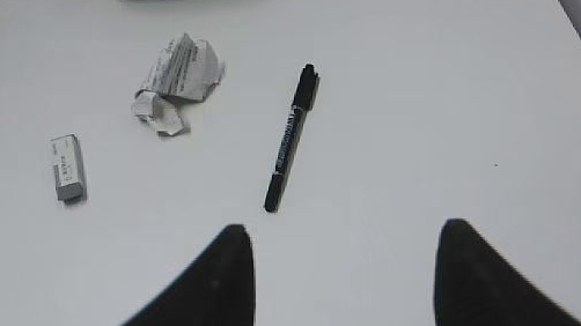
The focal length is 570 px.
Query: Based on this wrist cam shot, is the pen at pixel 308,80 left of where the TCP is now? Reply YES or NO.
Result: YES.
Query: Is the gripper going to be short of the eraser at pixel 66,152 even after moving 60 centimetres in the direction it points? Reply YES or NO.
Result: NO.
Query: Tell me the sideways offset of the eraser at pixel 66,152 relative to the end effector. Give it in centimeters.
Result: Left by 19.4 centimetres.
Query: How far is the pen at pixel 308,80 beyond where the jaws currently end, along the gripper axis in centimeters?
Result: 32.9 centimetres.
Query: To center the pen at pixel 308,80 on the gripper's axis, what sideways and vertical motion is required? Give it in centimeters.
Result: Left by 2.5 centimetres, down by 6.3 centimetres.
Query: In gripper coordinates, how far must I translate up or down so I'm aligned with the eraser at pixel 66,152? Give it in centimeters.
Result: Down by 9.6 centimetres.
